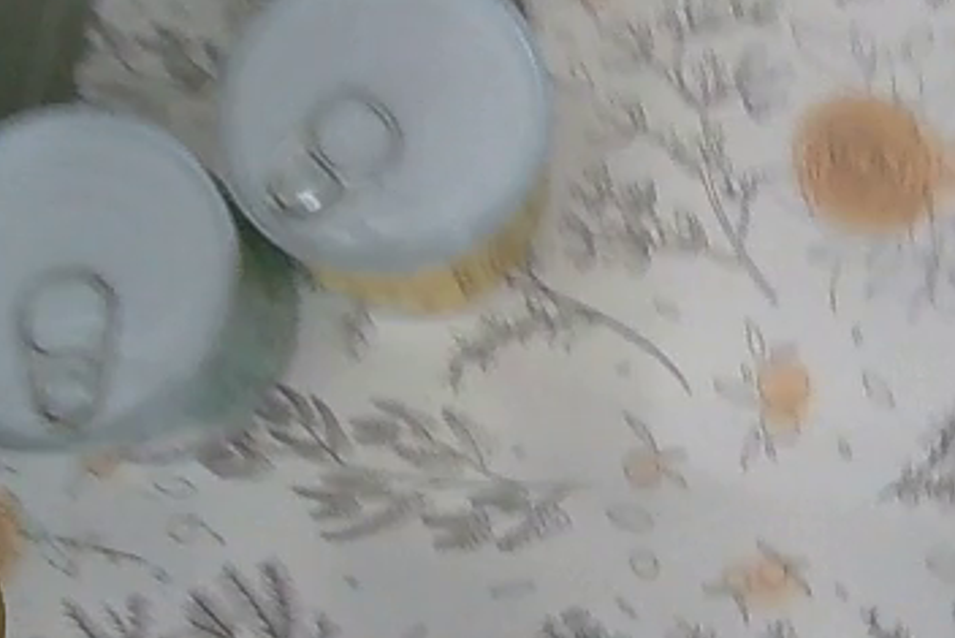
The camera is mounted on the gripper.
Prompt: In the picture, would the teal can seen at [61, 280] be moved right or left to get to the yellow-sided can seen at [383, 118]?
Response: right

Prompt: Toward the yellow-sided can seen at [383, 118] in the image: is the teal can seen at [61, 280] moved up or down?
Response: up

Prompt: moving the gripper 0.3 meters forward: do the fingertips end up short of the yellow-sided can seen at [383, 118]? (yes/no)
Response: no

